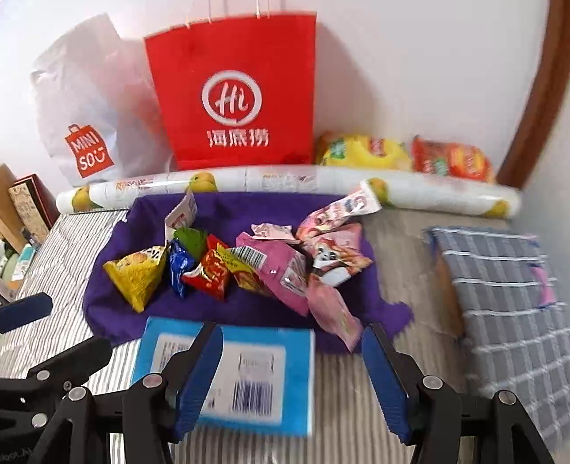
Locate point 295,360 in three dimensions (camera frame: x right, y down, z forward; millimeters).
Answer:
(8, 100, 195)

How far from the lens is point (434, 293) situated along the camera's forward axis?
0.30 m

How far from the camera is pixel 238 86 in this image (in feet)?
1.06

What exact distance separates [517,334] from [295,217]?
1.105ft

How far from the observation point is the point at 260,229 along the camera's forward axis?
346mm

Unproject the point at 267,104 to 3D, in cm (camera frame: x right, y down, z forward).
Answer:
(-2.5, -17.4, 34.3)

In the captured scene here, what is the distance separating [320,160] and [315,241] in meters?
0.18

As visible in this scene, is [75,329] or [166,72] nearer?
[75,329]

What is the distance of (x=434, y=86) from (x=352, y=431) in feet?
1.76

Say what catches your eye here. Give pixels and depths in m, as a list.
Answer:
- folded grey checked cloth (509, 293): 0.261 m
- yellow triangular pack (137, 275): 0.274 m
- blue tissue box (243, 377): 0.186 m
- small pink candy packet (272, 231): 0.327 m
- red-and-white lychee packet (181, 218): 0.322 m
- purple towel (119, 306): 0.276 m

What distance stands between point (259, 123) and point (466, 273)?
13.18 inches

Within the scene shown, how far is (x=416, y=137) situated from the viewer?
1.550 ft

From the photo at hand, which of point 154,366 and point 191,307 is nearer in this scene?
point 154,366

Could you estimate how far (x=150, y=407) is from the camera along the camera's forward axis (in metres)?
0.06

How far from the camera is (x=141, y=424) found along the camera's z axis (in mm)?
51

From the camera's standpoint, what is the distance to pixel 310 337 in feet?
0.69

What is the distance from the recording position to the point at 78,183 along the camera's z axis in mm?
397

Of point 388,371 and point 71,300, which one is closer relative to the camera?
point 388,371
